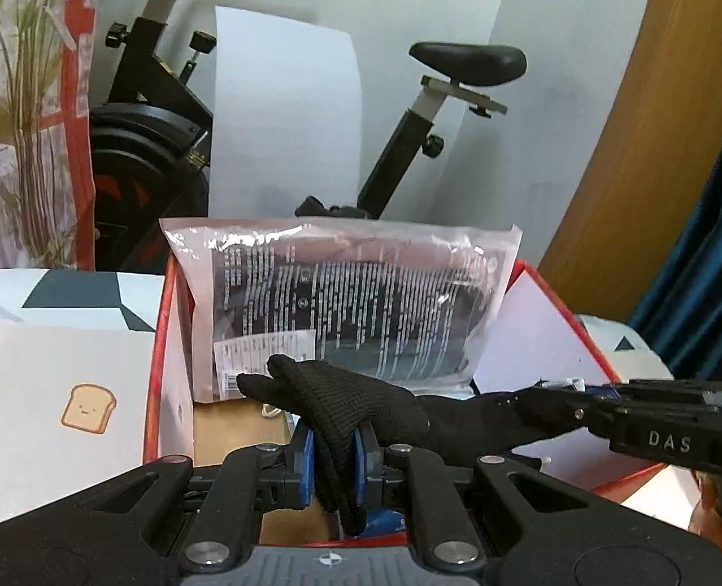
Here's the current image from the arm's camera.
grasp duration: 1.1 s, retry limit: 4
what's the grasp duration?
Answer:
The grasp duration is 1.1 s.
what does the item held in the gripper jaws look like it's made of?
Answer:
It looks like black knitted fabric.
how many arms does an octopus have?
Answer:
Eight arms
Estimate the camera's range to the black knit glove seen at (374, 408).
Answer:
138 millimetres
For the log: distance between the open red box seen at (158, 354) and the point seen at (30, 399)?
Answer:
176 millimetres
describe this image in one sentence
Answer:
A black gripper holds a dark knit item over an open red-edged box containing a clear plastic package, with an exercise bike in the background.
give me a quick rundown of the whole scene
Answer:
Two black grippers are at work around an open box with red edges and a white interior, and a dark fabric item is stretched between them. A printed plastic package stands inside the box, and a paper with a small smiling toast drawing lies to the left. Behind it all are an exercise bike, a pale wall and a dark blue curtain.
